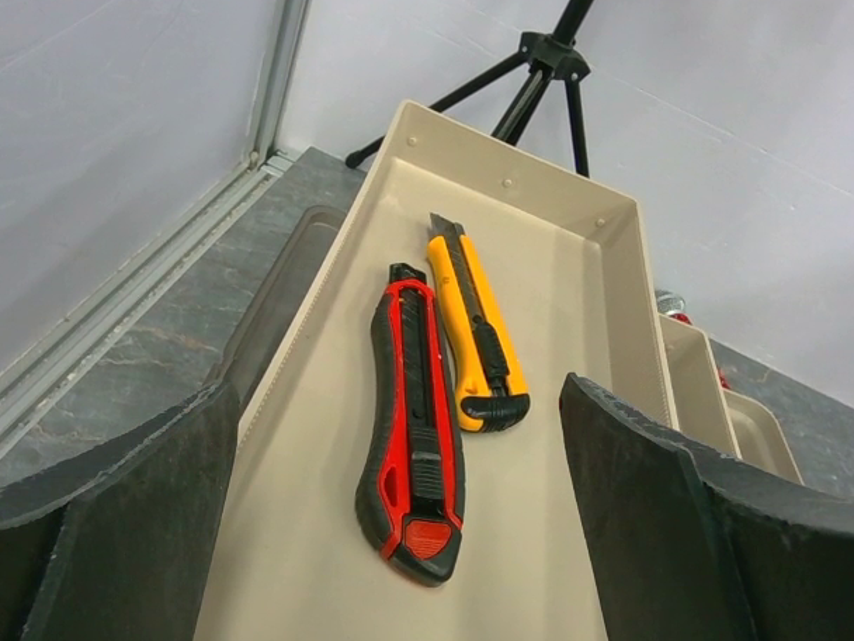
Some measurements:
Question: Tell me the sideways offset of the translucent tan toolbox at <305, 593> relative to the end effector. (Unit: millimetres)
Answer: My estimate is 32 mm left.

